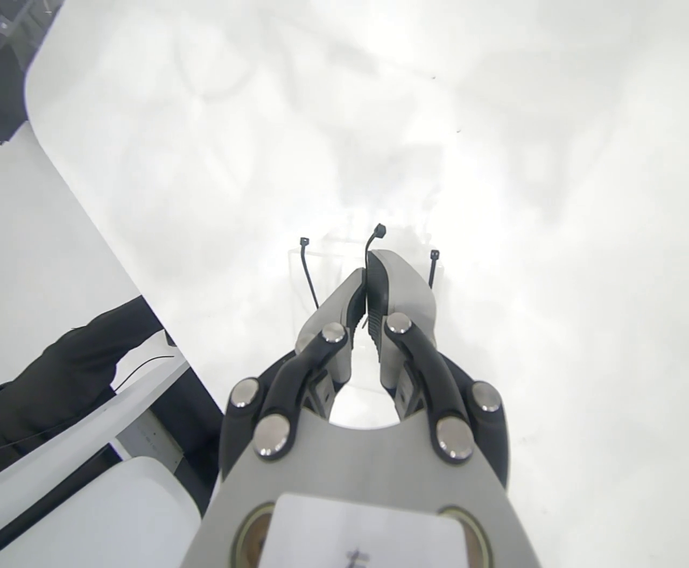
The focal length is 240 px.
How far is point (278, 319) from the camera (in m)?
0.220
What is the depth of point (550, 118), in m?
0.133
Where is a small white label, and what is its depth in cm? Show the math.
Pixel: (312, 531)
Endpoints: (268, 530), (463, 530)
Size in pixels = 463 − 268 = 195 px
Real size ≈ 3.6 cm
Distance from the camera = focal length × real size / size in pixels = 240 × 3.6 / 195 = 4.4 cm
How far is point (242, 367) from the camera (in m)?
0.249
